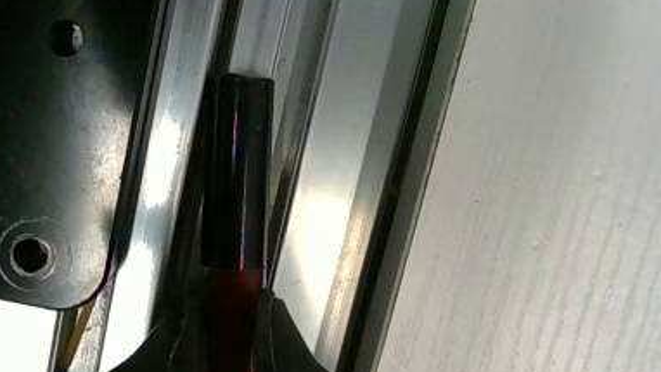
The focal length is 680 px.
the black cap at x=237, y=175 depth value: 0.131 m.
width (the black cap at x=237, y=175): 0.012 m.
estimated depth of the aluminium rail at x=303, y=75: 0.134 m.
point-to-point distance the aluminium rail at x=303, y=75–the black cap at x=237, y=175: 0.024 m.
